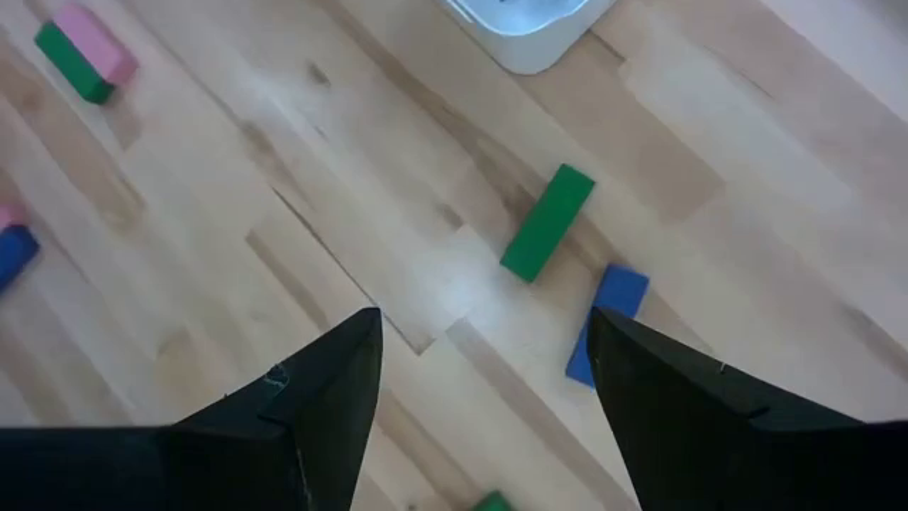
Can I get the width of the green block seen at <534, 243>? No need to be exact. 2 cm
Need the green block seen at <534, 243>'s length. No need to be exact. 7 cm
